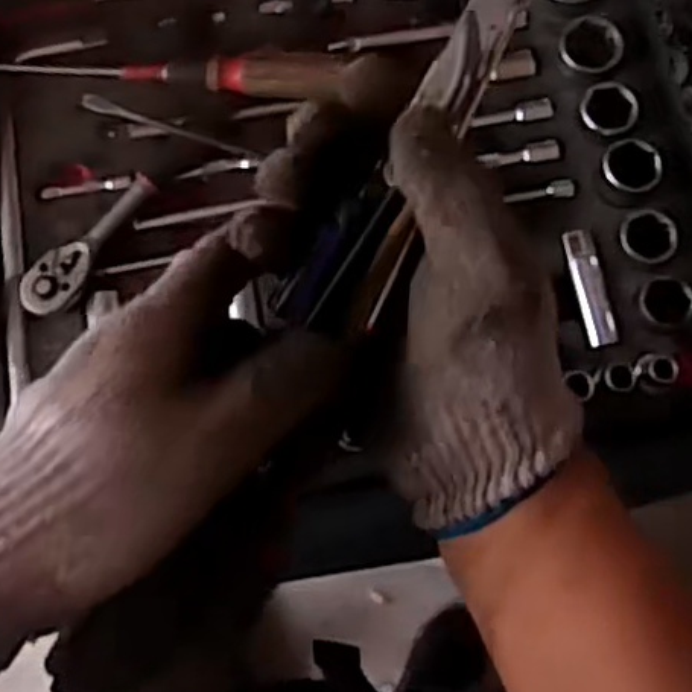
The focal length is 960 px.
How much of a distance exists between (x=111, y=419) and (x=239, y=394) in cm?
4.1

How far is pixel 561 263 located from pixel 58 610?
31.3 centimetres

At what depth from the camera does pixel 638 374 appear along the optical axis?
1.630ft

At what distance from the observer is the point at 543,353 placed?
13.19 inches

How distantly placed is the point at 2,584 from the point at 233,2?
0.37 meters

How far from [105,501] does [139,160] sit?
0.27 metres

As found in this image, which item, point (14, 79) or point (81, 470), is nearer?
point (81, 470)

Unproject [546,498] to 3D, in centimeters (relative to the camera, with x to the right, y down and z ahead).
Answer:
(6.8, 5.0, 33.6)

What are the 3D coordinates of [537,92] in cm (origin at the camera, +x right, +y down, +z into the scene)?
(11.0, -14.5, 53.2)

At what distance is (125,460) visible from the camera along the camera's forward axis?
1.008ft

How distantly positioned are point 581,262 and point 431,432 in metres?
0.21

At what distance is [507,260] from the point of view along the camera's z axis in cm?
32.5

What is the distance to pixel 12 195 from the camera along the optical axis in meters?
0.53

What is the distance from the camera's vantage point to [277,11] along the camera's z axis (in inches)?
21.61

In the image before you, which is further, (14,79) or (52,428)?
(14,79)

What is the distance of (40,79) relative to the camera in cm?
54.4

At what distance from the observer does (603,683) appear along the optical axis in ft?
1.07

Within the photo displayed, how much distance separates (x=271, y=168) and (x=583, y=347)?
0.23m

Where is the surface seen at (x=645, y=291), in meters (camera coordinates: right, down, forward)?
(0.157, -0.030, 0.502)

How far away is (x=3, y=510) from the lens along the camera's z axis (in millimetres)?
300

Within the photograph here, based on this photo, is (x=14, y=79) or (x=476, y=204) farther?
(x=14, y=79)
